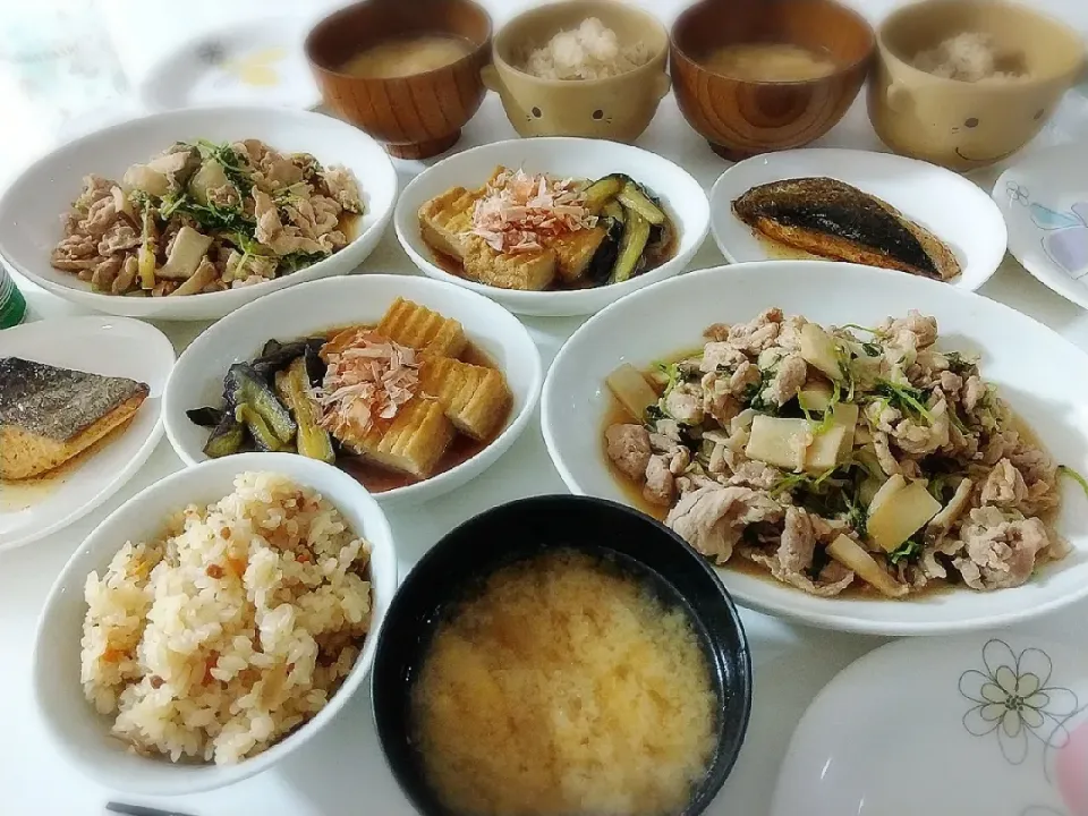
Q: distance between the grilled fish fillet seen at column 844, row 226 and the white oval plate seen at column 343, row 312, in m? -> Approx. 0.252 meters
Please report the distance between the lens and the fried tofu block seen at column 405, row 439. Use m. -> Approx. 0.490 meters
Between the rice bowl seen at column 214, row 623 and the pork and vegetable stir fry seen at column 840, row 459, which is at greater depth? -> The pork and vegetable stir fry
